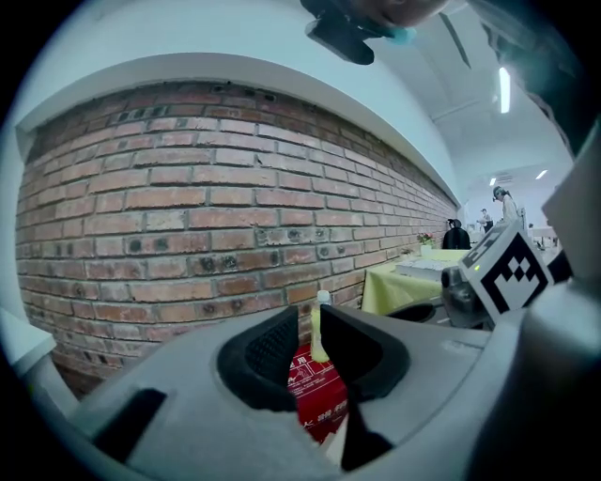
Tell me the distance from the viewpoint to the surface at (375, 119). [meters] ~0.497 meters
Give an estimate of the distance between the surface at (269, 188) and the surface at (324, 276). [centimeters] ~33.3 centimeters
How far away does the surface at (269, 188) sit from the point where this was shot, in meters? ~0.393 meters
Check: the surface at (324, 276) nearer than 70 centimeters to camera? yes
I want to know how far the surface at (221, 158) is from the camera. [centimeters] ~33.1 centimeters
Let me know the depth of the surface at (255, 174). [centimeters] ~37.5 centimeters
